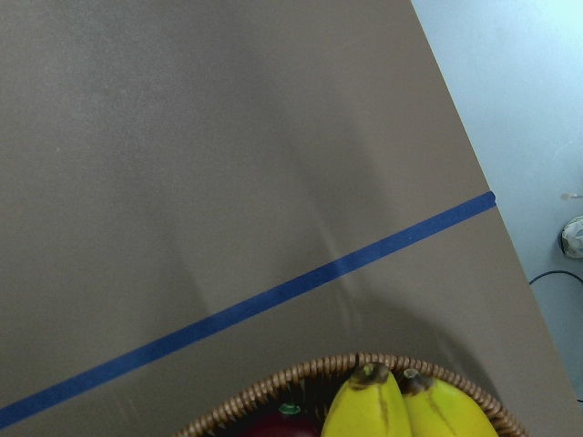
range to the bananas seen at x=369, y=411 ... 165 millimetres
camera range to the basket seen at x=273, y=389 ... 203 millimetres
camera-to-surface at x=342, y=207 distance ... 252 millimetres
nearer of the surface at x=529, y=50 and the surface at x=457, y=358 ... The surface at x=457, y=358
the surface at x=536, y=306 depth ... 264 millimetres
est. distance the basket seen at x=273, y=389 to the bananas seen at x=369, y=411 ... 55 millimetres
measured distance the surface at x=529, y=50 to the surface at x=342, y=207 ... 1251 millimetres
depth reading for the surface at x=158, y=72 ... 242 millimetres
